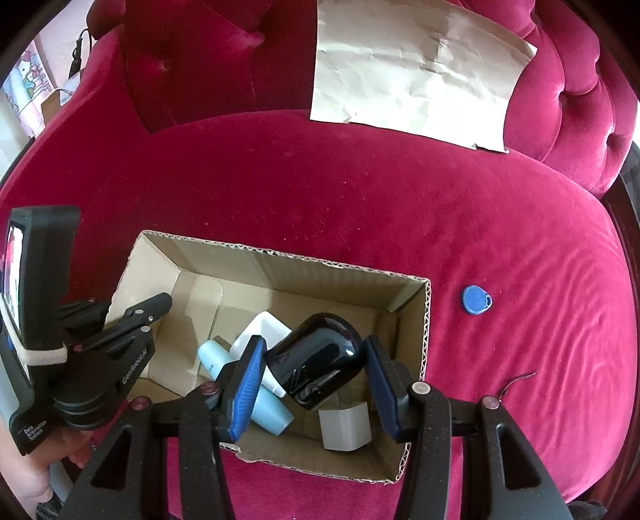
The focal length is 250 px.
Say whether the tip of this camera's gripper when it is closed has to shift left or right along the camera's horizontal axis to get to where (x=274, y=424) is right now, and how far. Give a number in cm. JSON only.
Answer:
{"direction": "left", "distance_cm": 2.9}

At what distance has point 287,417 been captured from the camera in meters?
0.145

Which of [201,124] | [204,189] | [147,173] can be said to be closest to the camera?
[204,189]

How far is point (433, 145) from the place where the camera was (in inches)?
10.57

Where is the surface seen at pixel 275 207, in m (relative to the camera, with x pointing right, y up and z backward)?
(-0.042, 0.071, -0.239)

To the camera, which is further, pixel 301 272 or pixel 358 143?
pixel 358 143

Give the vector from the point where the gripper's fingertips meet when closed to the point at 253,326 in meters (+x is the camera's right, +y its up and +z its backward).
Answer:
(-0.046, 0.002, -0.038)

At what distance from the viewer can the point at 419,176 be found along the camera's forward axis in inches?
9.69

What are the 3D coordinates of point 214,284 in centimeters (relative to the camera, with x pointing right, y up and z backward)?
(-9.2, -0.6, -20.8)

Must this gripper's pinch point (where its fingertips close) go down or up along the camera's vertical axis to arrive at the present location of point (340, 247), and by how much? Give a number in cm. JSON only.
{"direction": "up", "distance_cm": 6.3}

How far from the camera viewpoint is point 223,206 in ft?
0.803

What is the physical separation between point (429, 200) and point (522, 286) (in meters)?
0.139

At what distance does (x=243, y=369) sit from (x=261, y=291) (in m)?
0.121

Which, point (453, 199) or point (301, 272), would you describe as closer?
point (301, 272)

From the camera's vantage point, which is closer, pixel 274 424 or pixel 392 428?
pixel 392 428

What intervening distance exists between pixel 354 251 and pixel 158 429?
7.63 inches

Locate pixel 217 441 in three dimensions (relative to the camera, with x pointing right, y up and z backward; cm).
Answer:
(-2.9, -4.8, -5.6)

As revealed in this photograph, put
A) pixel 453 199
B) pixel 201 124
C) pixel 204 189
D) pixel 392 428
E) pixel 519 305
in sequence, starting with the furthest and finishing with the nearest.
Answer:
pixel 201 124, pixel 204 189, pixel 453 199, pixel 519 305, pixel 392 428

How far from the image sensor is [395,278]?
135 millimetres

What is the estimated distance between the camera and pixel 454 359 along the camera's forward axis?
0.175 meters

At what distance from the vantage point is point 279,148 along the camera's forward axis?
10.89 inches

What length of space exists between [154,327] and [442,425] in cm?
22.7

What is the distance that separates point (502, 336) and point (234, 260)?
9.43 inches

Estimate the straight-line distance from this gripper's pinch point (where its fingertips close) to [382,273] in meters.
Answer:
0.053

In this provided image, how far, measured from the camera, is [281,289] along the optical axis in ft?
0.643

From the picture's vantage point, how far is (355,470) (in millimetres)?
102

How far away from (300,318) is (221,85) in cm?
40.5
